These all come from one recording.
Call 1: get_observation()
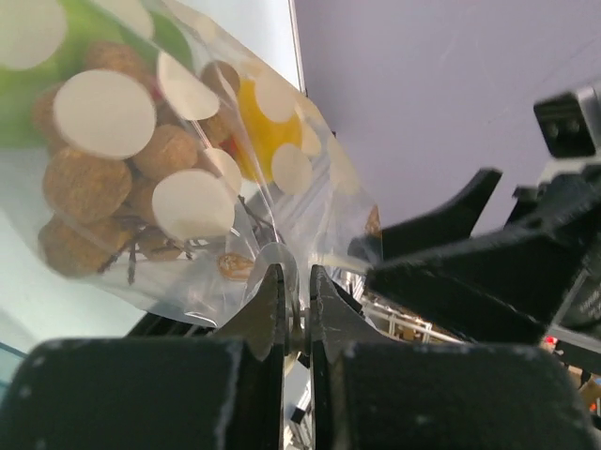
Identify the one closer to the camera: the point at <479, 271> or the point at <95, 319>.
point at <479, 271>
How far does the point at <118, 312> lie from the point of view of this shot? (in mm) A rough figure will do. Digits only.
305
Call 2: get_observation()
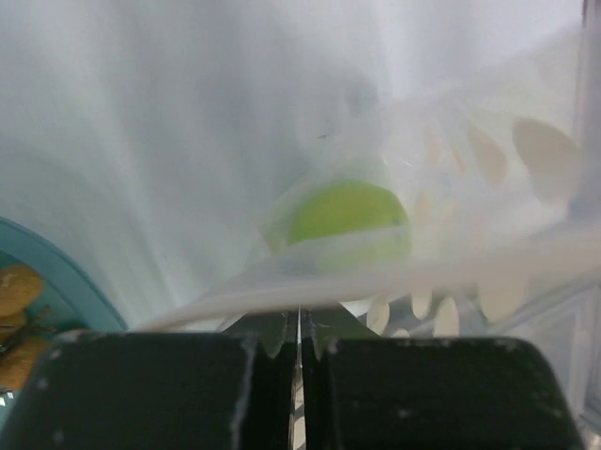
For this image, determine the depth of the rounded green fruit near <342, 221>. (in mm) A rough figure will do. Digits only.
291
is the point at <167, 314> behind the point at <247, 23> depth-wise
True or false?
True.
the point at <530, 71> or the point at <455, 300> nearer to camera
point at <530, 71>
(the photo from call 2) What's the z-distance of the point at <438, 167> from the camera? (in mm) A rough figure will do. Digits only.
320
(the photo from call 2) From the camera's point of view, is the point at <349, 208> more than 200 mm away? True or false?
True.
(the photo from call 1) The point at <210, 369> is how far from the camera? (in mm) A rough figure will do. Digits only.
37
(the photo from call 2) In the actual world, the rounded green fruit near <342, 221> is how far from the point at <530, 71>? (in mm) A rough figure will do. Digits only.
219
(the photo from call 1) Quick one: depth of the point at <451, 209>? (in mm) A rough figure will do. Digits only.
255
